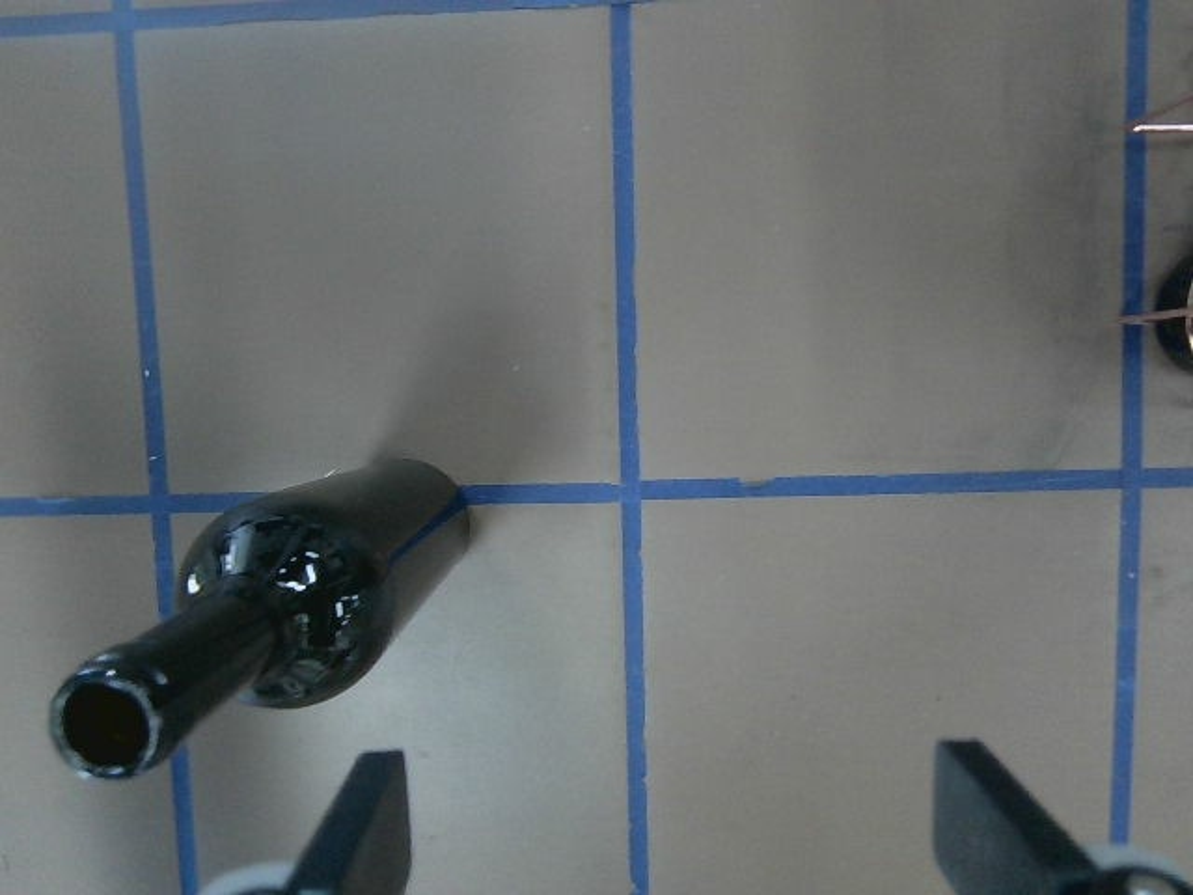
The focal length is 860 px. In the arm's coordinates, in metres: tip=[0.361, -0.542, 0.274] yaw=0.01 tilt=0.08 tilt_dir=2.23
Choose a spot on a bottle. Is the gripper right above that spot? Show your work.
Bottle: at (304, 578)
Where the gripper would land: (654, 549)
Error right in the picture ≈ -0.109 m
Error up in the picture ≈ 0.017 m (as if seen from straight overhead; perspective puts the point's pixel below the landing spot)
Picture right, in the arm's axes = (cos(yaw), sin(yaw)) = (cos(0.01), sin(0.01)) = (1.000, 0.010)
Picture up, in the arm's axes = (-sin(yaw), cos(yaw)) = (-0.010, 1.000)
Move = error right × picture right + error up × picture up = -0.109 × (1.000, 0.010) + 0.017 × (-0.010, 1.000) = (-0.109, 0.016) m
Goal = tip + move = (0.361, -0.542) + (-0.109, 0.016) = (0.252, -0.526) m
Distance to move = √((-0.109)² + 0.016²) = 0.110 m
Lined up (within 0.02 m)? 0.110 ≥ 0.02, so no
